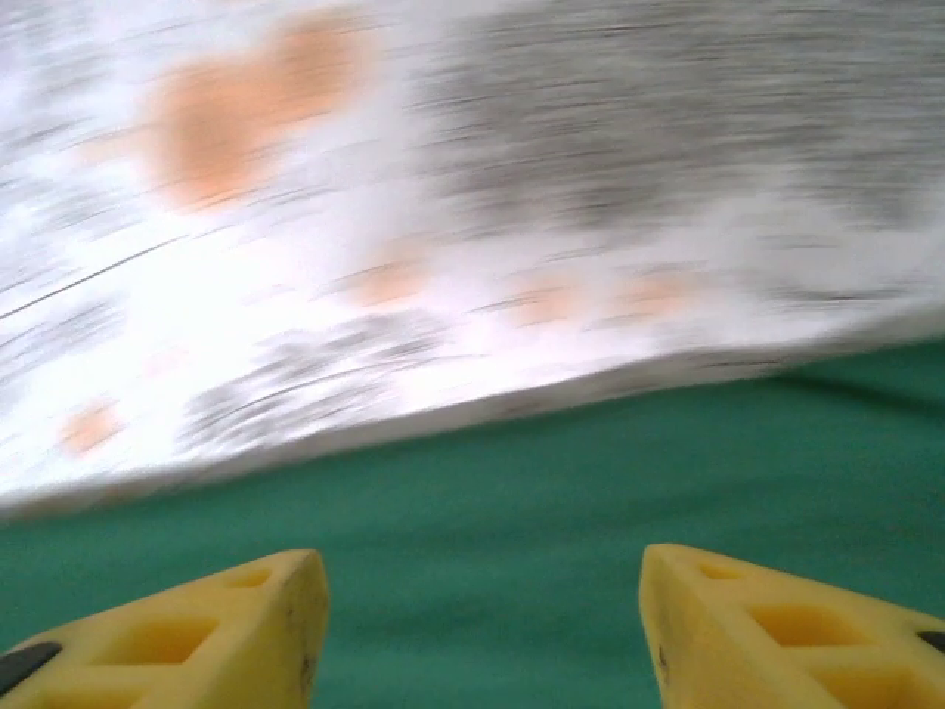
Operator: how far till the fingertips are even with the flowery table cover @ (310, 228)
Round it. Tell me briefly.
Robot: Roughly 11 cm.
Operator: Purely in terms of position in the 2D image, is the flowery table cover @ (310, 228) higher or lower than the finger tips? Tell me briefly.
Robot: In the 2D image, the flowery table cover @ (310, 228) appears higher than the finger tips.
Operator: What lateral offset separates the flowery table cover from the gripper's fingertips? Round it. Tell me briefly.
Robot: It's 5 cm left.
